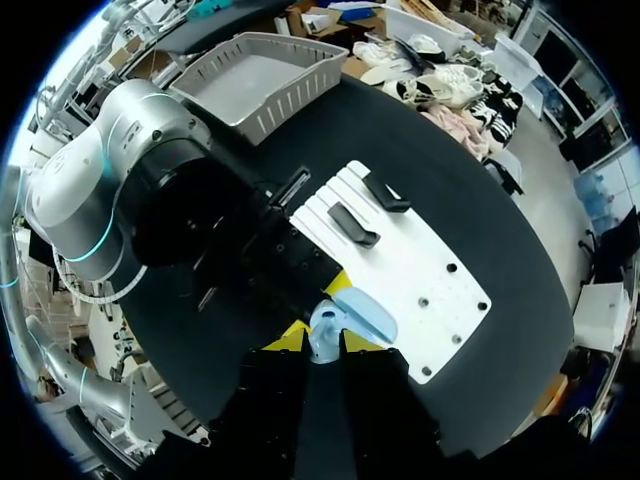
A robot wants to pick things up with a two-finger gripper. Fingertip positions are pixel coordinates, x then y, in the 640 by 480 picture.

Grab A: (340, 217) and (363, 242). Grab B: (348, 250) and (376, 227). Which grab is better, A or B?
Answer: B

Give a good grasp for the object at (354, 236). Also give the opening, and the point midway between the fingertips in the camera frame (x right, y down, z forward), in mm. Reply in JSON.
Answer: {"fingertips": [[339, 241], [363, 217]], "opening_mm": 43, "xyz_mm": [34, -27, 258]}

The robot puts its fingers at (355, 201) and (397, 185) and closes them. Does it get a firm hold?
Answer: Yes

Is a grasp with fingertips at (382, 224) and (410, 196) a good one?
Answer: Yes

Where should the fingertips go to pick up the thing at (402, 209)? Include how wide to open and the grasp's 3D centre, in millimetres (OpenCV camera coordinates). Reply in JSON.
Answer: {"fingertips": [[372, 208], [394, 187]], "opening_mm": 43, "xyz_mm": [76, -69, 259]}

